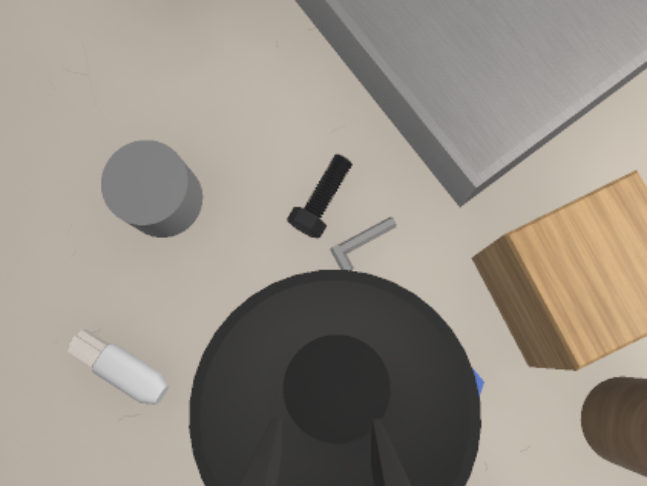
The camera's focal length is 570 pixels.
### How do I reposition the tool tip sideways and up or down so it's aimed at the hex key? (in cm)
right 1.5 centimetres / up 3.6 centimetres

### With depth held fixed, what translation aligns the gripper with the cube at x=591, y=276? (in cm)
right 9.7 centimetres / up 3.0 centimetres

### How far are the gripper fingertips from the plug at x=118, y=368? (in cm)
14.2 centimetres

